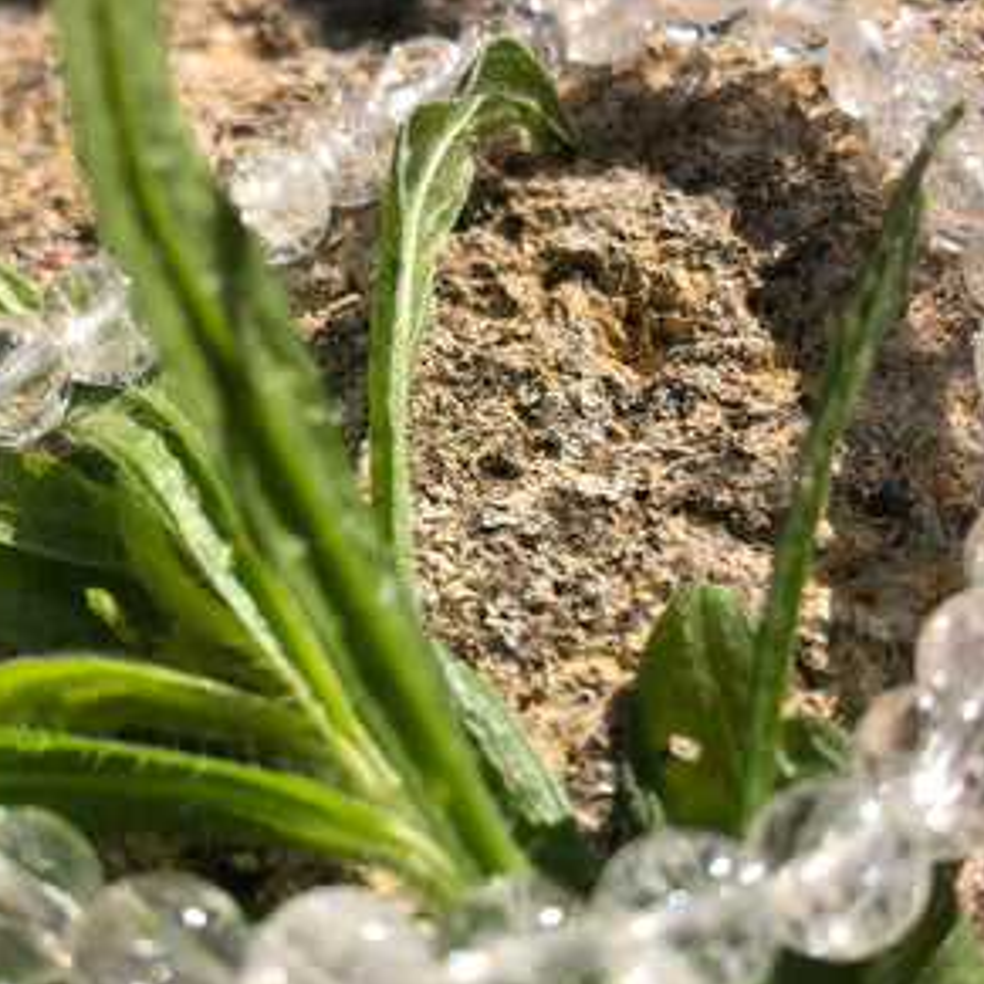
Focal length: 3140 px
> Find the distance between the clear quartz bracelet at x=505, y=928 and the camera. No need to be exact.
Approximately 13 cm.
